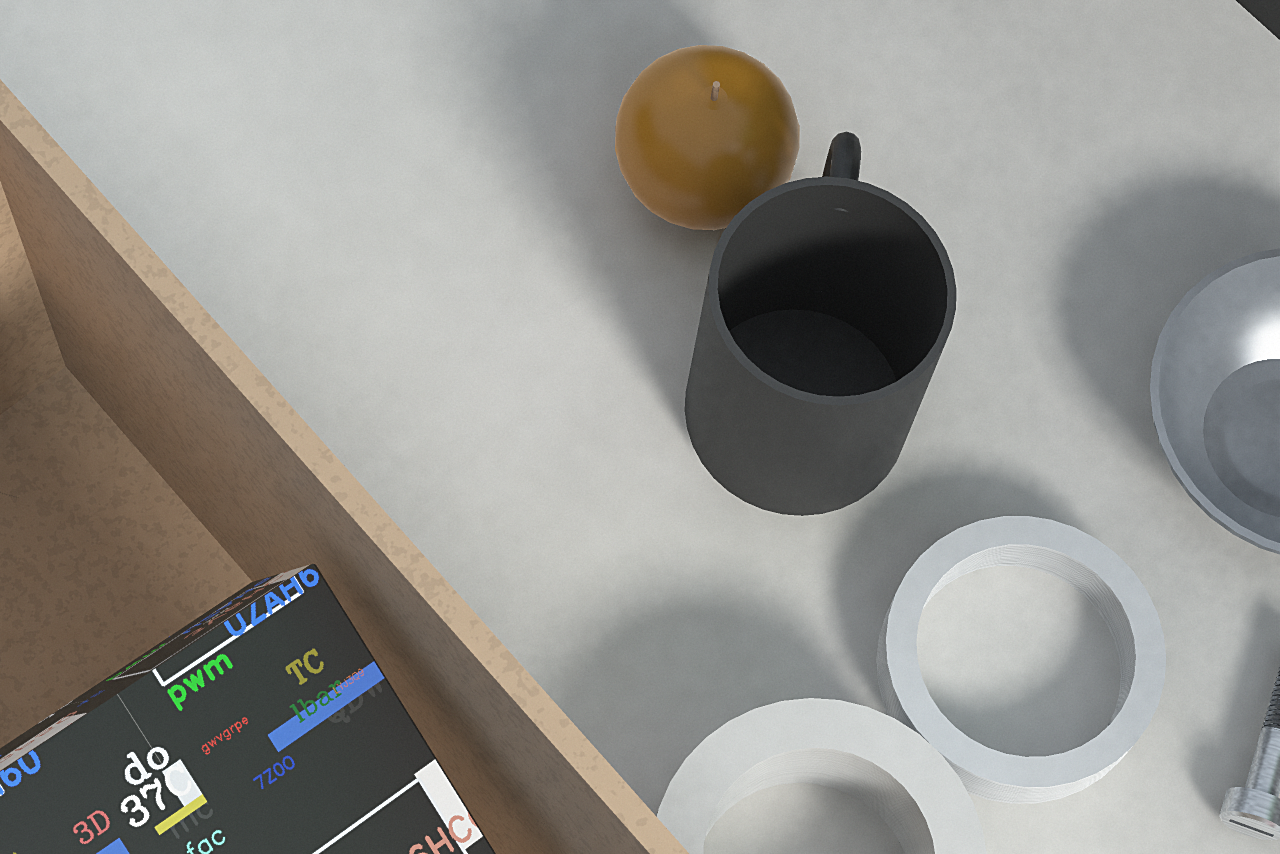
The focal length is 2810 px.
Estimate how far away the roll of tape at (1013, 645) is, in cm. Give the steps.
Actual size ≈ 9.7 cm
Edges: (920, 556), (1125, 753)
Size in the image = √((1125 − 920)² + (753 − 556)²) = 284 px
Distance = focal length × actual size ÷ size in the image = 2810 × 9.7 ÷ 284 = 96.0 cm
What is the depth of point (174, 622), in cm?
97.4
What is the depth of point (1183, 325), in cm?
100.5
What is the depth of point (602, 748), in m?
0.97
